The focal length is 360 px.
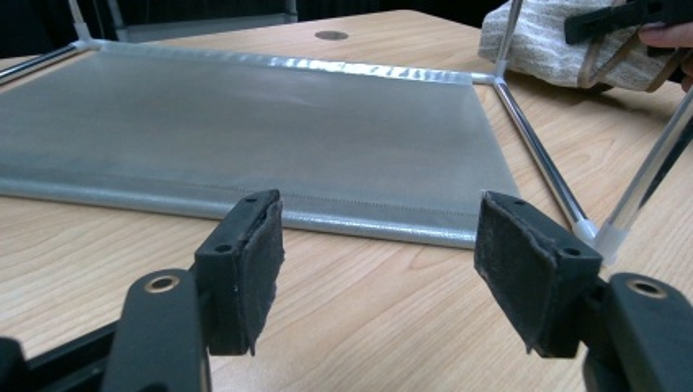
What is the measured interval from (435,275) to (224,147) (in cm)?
17.6

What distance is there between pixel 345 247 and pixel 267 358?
0.070m

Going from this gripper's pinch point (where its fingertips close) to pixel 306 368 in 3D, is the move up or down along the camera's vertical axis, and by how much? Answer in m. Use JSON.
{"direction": "down", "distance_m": 0.061}

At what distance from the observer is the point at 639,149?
29.7cm

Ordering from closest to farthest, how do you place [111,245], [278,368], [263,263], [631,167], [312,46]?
[263,263] < [278,368] < [111,245] < [631,167] < [312,46]

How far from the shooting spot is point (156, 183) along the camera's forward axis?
0.736ft

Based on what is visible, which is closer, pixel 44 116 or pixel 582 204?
pixel 582 204

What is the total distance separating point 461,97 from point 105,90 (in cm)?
34.5

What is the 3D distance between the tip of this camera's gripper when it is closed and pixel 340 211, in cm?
10.0

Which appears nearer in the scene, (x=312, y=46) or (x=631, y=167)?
(x=631, y=167)

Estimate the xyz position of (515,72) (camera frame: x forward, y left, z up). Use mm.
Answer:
(434, -207, 153)

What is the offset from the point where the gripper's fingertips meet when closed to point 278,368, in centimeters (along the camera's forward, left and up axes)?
(2.7, 3.7, -6.1)

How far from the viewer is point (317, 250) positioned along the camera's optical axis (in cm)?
19.0

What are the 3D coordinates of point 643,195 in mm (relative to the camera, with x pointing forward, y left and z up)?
(163, -137, 1)

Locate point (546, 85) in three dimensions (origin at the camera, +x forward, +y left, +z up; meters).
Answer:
(0.406, -0.229, 0.128)

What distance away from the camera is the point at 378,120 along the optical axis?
12.24 inches

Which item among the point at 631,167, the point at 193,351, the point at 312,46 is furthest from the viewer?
the point at 312,46

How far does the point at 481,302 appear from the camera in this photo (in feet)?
0.556

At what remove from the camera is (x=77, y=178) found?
0.223 meters

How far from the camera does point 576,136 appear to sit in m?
0.310

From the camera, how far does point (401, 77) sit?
15.52 inches

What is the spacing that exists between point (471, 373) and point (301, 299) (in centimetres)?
7.9

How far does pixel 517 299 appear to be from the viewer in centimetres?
8.1

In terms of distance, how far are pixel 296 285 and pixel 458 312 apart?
0.077 meters

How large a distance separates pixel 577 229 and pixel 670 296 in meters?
0.165

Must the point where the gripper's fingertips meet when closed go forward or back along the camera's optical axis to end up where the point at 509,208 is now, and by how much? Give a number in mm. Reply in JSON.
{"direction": "back", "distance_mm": 24}

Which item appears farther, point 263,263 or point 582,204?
point 582,204
